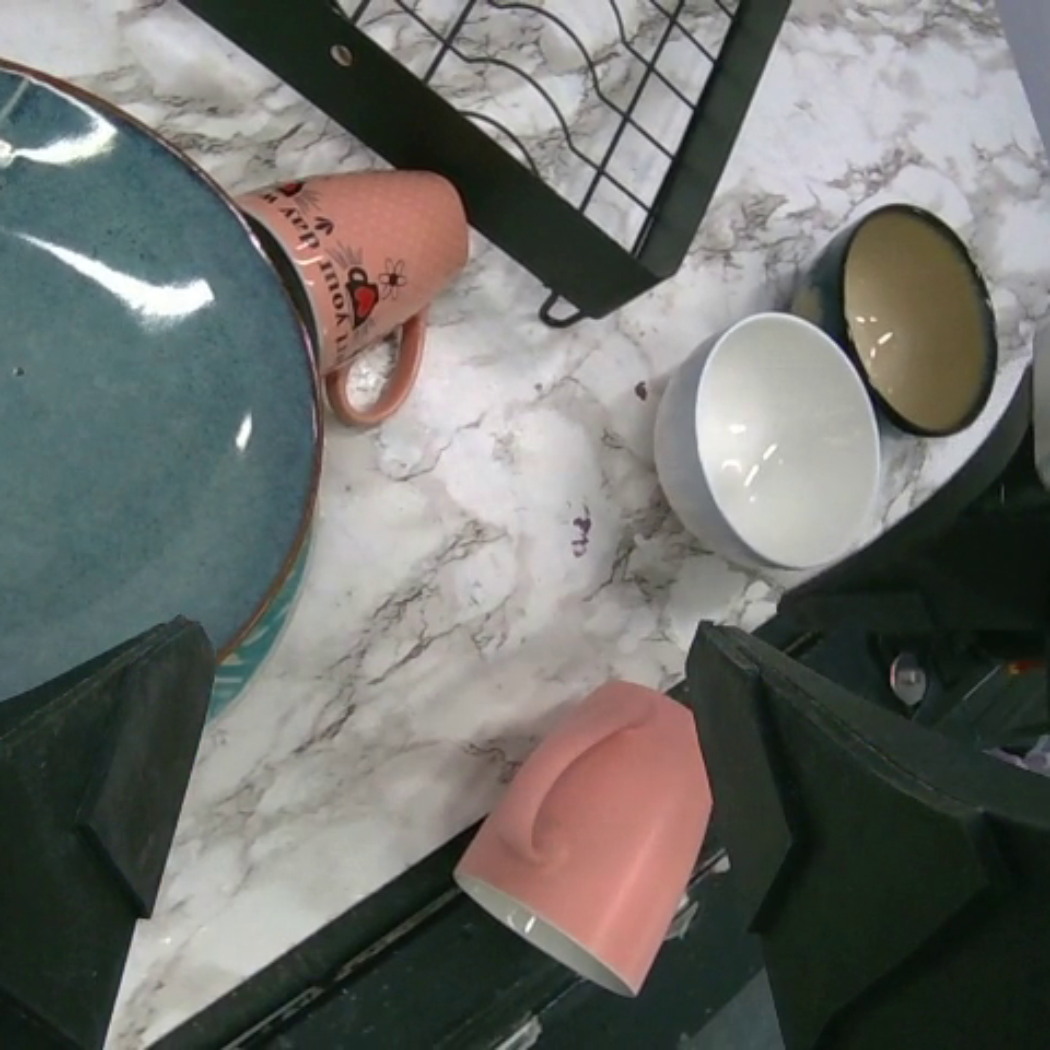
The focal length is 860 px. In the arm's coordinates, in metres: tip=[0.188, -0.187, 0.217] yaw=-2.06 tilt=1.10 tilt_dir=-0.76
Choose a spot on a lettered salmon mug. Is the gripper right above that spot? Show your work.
Lettered salmon mug: pixel (370, 246)
Where the gripper would land: (232, 659)
Error right in the picture: about 0.032 m
Error up in the picture: about 0.145 m
Picture right, in the arm's axes = (cos(yaw), sin(yaw)) = (cos(-2.06), sin(-2.06)) = (-0.470, -0.883)
Picture up, in the arm's axes = (-sin(yaw), cos(yaw)) = (0.883, -0.470)
Move = error right * picture right + error up * picture up = 0.032 * (-0.470, -0.883) + 0.145 * (0.883, -0.470) = (0.113, -0.096) m
Target = tip + move = (0.188, -0.187) + (0.113, -0.096) = (0.301, -0.283) m
Length of the move = sqrt(0.113^2 + (-0.096)^2) = 0.148 m
Lined up (within 0.02 m)? 0.148 >= 0.02, so no
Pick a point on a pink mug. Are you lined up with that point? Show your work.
Pink mug: pixel (582, 858)
Where the gripper would land: (232, 659)
Error right in the picture: about 0.118 m
Error up in the picture: about -0.071 m
Picture right, in the arm's axes = (cos(yaw), sin(yaw)) = (cos(-2.06), sin(-2.06)) = (-0.470, -0.883)
Picture up, in the arm's axes = (-sin(yaw), cos(yaw)) = (0.883, -0.470)
Move = error right * picture right + error up * picture up = 0.118 * (-0.470, -0.883) + (-0.071) * (0.883, -0.470) = (-0.118, -0.071) m
Target = tip + move = (0.188, -0.187) + (-0.118, -0.071) = (0.070, -0.258) m
Length of the move = sqrt((-0.118)^2 + (-0.071)^2) = 0.138 m
Lined up (within 0.02 m)? 0.138 >= 0.02, so no
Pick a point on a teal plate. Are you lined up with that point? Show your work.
Teal plate: pixel (49, 416)
Where the gripper would land: (232, 659)
Error right in the picture: about -0.065 m
Error up in the picture: about 0.076 m
Picture right, in the arm's axes = (cos(yaw), sin(yaw)) = (cos(-2.06), sin(-2.06)) = (-0.470, -0.883)
Picture up, in the arm's axes = (-sin(yaw), cos(yaw)) = (0.883, -0.470)
Move = error right * picture right + error up * picture up = -0.065 * (-0.470, -0.883) + 0.076 * (0.883, -0.470) = (0.098, 0.022) m
Target = tip + move = (0.188, -0.187) + (0.098, 0.022) = (0.286, -0.165) m
Length of the move = sqrt(0.098^2 + 0.022^2) = 0.100 m
Lined up (within 0.02 m)? 0.100 >= 0.02, so no
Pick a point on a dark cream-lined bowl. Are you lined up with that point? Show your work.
Dark cream-lined bowl: pixel (900, 294)
Where the gripper would land: (232, 659)
Error right in the picture: about 0.350 m
Error up in the picture: about 0.205 m
Picture right, in the arm's axes = (cos(yaw), sin(yaw)) = (cos(-2.06), sin(-2.06)) = (-0.470, -0.883)
Picture up, in the arm's axes = (-sin(yaw), cos(yaw)) = (0.883, -0.470)
Move = error right * picture right + error up * picture up = 0.350 * (-0.470, -0.883) + 0.205 * (0.883, -0.470) = (0.017, -0.405) m
Target = tip + move = (0.188, -0.187) + (0.017, -0.405) = (0.205, -0.592) m
Length of the move = sqrt(0.017^2 + (-0.405)^2) = 0.405 m
Lined up (within 0.02 m)? 0.405 >= 0.02, so no
